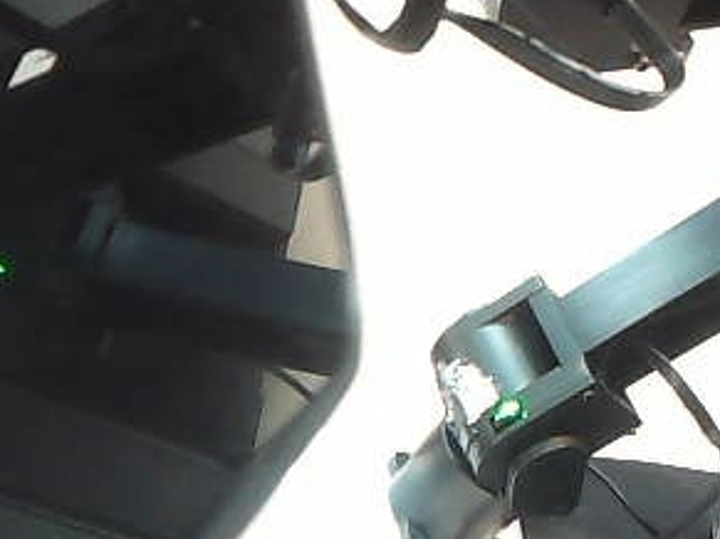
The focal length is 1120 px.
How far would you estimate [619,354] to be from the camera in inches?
18.81

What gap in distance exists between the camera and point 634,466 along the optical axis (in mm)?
681

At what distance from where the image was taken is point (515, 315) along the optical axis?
50.2 centimetres

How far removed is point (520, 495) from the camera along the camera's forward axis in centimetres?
48.0

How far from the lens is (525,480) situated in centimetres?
47.6

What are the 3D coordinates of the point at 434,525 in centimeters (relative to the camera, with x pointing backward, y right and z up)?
(-55.0, 3.6, -12.6)

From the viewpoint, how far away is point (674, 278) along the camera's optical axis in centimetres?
46.3

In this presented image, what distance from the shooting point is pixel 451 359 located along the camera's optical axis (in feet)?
1.675

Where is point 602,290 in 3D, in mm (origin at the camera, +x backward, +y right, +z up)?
(-486, 105, -9)

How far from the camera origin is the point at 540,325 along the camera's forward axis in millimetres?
489

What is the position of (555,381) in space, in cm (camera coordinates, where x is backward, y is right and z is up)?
(-47.0, 8.2, -4.7)

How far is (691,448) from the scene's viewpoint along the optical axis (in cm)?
72.1
